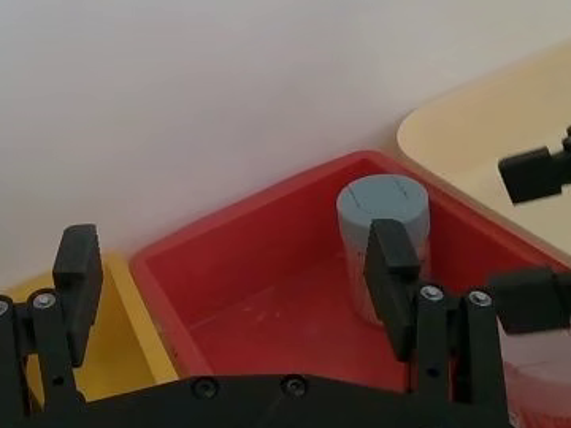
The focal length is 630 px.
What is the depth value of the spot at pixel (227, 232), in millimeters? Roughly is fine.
404 millimetres
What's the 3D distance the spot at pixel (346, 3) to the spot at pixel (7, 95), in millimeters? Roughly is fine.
213 millimetres
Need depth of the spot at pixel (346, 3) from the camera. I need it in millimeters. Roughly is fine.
392 millimetres
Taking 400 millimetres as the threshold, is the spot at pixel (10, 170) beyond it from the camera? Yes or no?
no
